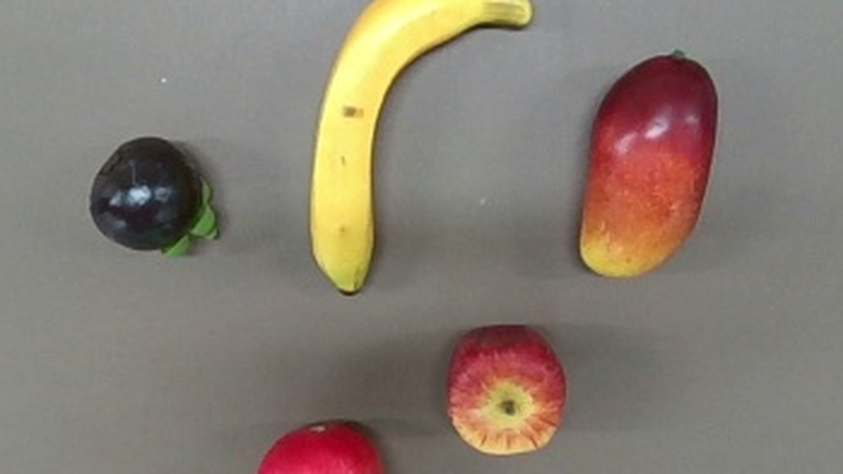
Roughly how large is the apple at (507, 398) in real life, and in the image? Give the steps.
Actual size ≈ 6.9 cm
Opposite edges: (507, 328), (507, 455)
Size in the image = 455 - 328 = 127 px
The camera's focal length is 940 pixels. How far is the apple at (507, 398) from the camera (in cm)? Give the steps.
Depth = focal length × actual size / size in the image = 940 × 6.9 / 127 = 51.1 cm
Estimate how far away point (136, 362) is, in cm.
57.0
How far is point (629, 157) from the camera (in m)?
0.47
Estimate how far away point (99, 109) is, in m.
0.54
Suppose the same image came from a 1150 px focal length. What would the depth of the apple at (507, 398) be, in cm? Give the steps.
Depth = focal length × actual size / size in the image = 1150 × 6.9 / 127 = 62.5 cm
